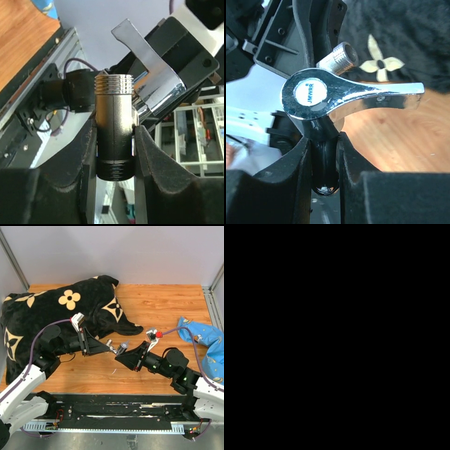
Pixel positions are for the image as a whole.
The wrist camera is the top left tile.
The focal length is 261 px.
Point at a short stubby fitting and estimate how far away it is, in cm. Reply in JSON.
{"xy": [114, 120], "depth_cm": 12.2}
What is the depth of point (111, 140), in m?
0.12
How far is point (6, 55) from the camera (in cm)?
48.2
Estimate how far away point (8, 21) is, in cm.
50.2
